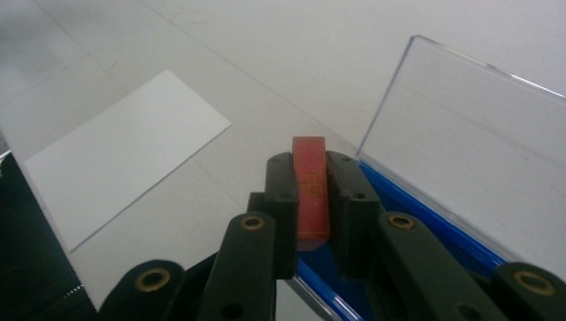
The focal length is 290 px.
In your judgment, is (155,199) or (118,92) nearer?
(155,199)

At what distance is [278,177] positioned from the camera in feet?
0.297

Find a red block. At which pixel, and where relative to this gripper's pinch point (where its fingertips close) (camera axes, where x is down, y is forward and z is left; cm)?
(311,190), offset (0.3, -1.9, -0.1)

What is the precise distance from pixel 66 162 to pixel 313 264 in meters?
0.220

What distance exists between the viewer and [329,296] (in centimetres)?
15.4

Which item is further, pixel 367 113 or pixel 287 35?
pixel 287 35

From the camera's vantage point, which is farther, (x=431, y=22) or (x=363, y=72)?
(x=431, y=22)

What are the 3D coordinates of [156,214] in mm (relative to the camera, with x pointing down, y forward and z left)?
(39, 208, 90)

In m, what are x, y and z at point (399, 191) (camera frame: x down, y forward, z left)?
(0.020, 0.179, -0.073)

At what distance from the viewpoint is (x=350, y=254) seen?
77mm

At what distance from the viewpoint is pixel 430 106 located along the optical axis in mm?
232

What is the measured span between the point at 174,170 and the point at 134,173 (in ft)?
0.107

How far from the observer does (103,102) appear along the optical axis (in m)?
0.275

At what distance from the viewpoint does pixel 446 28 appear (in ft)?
0.926

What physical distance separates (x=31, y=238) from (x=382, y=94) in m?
0.295

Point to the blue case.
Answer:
[427, 224]

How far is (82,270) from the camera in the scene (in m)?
0.192

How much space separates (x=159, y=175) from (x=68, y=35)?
24.9 cm

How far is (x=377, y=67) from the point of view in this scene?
262 millimetres
